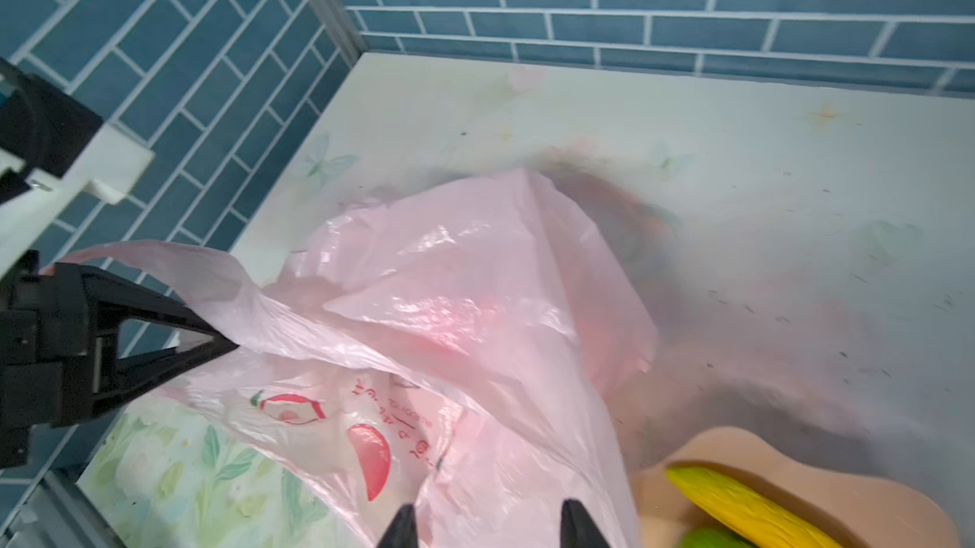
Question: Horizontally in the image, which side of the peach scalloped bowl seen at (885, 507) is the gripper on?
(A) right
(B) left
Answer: (B)

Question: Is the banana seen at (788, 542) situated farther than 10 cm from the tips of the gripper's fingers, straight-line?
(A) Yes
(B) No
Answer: (A)

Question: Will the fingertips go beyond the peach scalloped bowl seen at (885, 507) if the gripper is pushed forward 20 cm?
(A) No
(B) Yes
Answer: (B)

